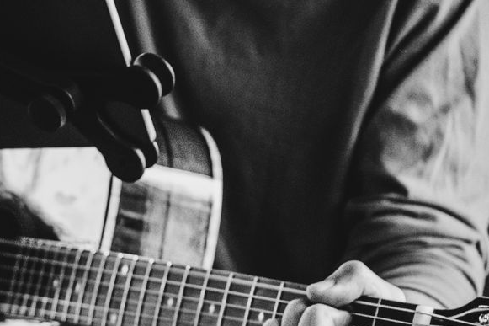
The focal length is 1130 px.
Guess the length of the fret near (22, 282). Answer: ~6 centimetres
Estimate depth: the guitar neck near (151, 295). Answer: ~80 centimetres
